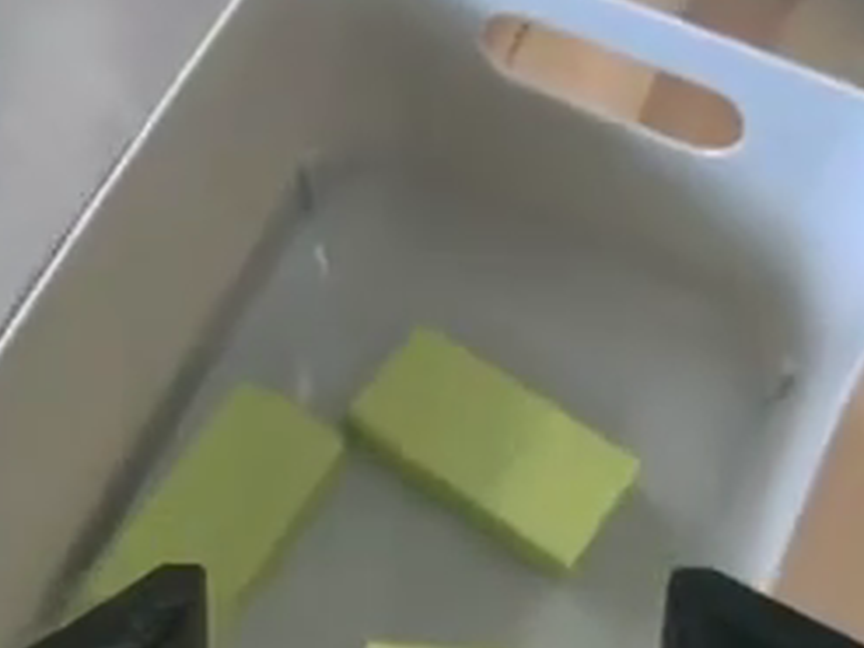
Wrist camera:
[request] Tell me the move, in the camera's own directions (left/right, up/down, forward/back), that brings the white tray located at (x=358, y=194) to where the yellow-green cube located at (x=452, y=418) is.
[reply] 2 centimeters to the right; 6 centimeters down; 3 centimeters back.
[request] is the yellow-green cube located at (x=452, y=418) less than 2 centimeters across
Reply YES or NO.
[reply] NO.
